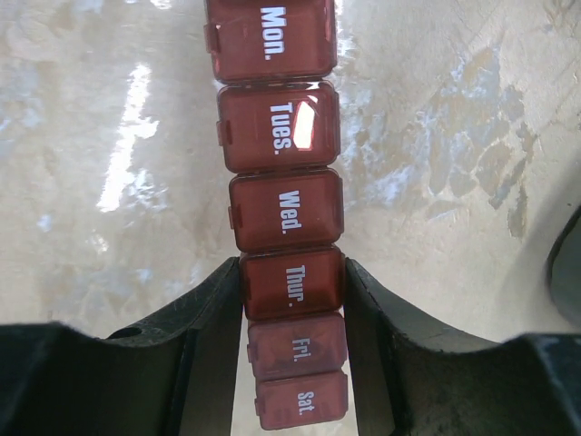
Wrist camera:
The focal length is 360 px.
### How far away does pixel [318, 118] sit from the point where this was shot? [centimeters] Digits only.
11.8

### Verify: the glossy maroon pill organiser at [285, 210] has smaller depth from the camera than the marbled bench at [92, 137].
Yes.

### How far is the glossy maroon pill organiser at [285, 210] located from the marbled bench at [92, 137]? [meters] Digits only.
0.112

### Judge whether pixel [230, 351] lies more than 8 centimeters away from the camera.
Yes.

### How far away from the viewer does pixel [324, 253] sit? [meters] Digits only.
0.133

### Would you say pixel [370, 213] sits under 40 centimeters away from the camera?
Yes.

